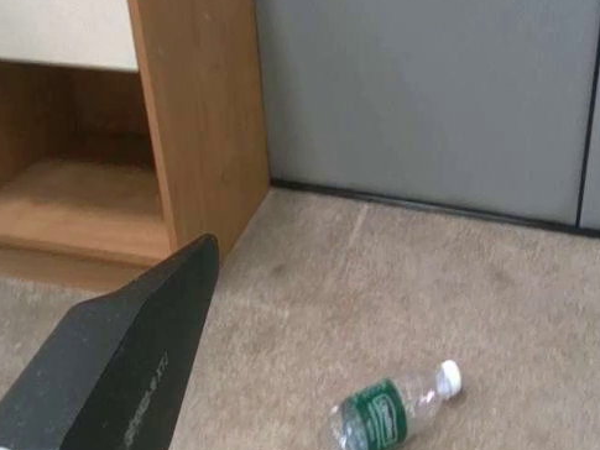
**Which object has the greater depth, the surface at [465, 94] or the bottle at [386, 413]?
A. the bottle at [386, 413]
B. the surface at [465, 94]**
B. the surface at [465, 94]

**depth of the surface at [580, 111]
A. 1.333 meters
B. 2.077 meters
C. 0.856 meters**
C. 0.856 meters

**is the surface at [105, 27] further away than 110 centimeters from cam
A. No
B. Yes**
A. No

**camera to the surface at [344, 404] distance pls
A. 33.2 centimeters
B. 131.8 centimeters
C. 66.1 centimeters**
C. 66.1 centimeters

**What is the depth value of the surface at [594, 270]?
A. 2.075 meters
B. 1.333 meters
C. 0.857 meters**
C. 0.857 meters

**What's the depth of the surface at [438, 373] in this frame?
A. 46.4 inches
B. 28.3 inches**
B. 28.3 inches

